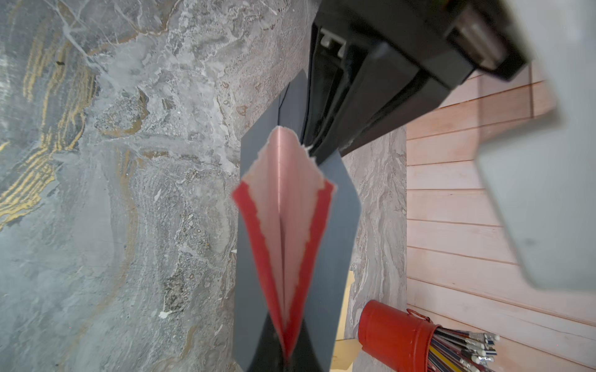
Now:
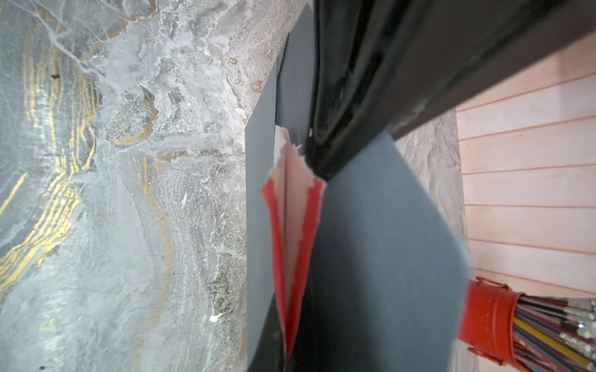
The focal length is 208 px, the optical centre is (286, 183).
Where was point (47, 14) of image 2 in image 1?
[67, 10]
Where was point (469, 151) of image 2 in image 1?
[414, 200]
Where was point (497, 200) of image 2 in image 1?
[431, 245]
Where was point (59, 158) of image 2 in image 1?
[44, 135]
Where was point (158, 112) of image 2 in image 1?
[149, 113]
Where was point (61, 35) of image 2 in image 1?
[75, 30]
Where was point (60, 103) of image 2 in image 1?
[58, 86]
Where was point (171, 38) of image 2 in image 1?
[174, 55]
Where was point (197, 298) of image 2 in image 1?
[151, 292]
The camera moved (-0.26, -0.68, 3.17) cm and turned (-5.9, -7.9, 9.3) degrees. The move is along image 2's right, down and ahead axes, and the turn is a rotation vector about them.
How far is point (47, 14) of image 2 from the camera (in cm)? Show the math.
Same point in image 1: (67, 10)
Lens distortion: small, but non-square pixels can throw off triangulation
Depth ≈ 15.6 cm
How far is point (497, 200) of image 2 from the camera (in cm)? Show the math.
Same point in image 1: (431, 245)
Lens distortion: small
With the camera's turn undone = (431, 245) rotated by (5.9, 7.9, -9.3) degrees = (482, 199)
Shift in x = 482 − 497 = -15 px
Pixels from centre = 482 − 286 = 196 px
Depth = (focal length × move right − pixels from centre × move ahead) ÷ shift = (208 × (-0.26) − 196 × 3.17) ÷ (-15) = (-54.08 − 621.32) ÷ (-15) = -675.4 ÷ (-15) = 45.0 cm
